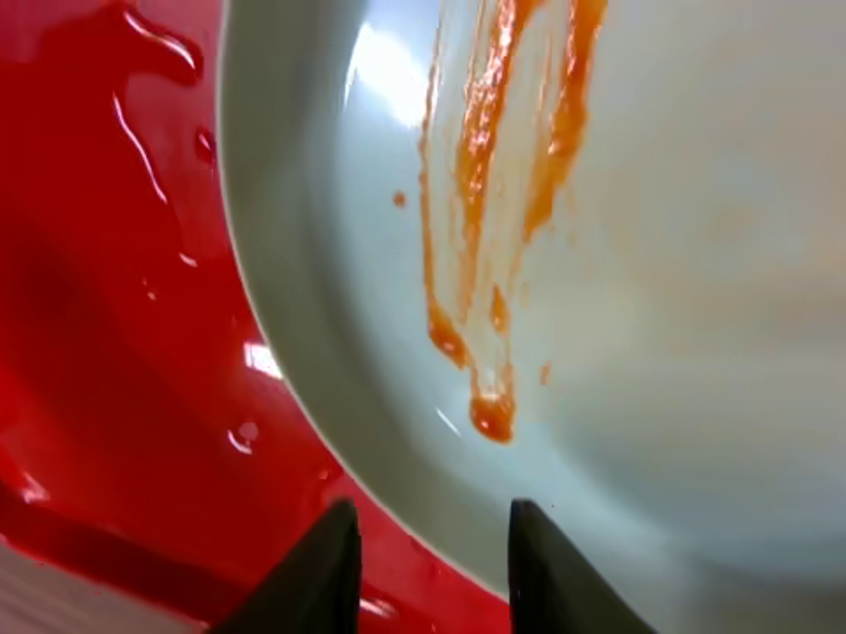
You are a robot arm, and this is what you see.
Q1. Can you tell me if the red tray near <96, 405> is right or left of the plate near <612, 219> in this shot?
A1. Left

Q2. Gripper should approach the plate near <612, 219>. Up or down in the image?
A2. Up

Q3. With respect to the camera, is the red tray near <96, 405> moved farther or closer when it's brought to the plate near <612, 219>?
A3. Closer

